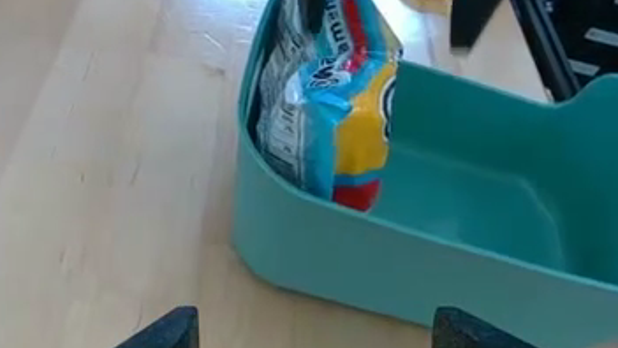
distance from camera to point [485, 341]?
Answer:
89 millimeters.
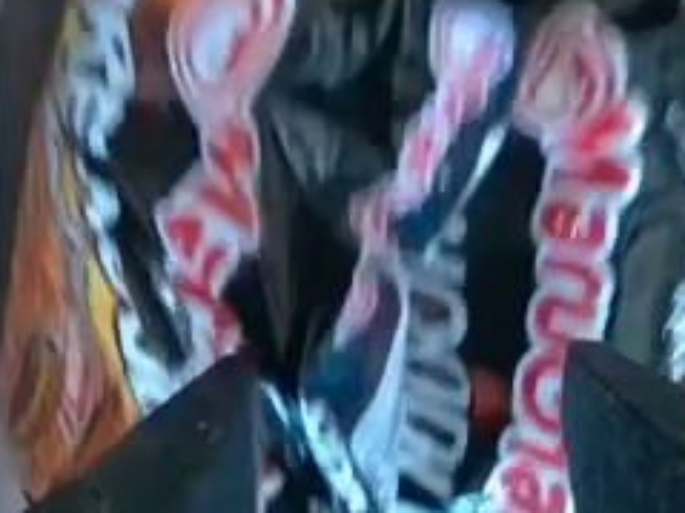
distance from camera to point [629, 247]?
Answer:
144 millimeters.
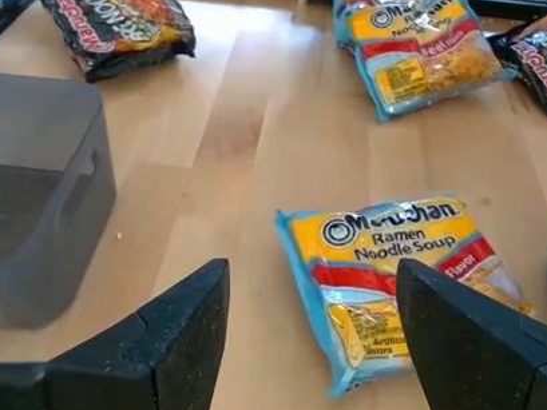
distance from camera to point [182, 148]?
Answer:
359 millimeters.
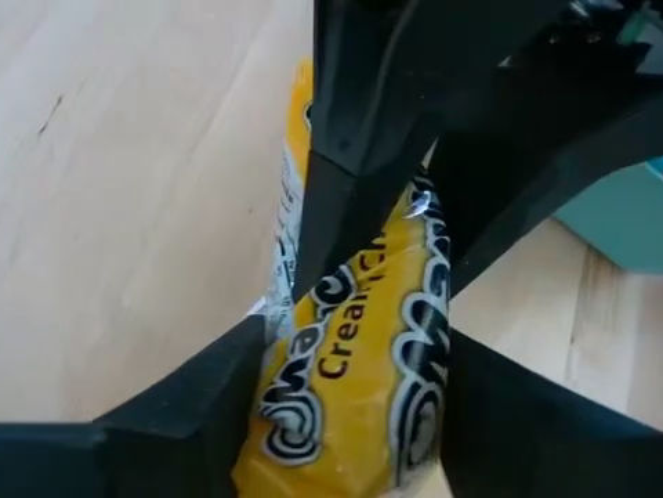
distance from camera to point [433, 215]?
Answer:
96 millimeters.
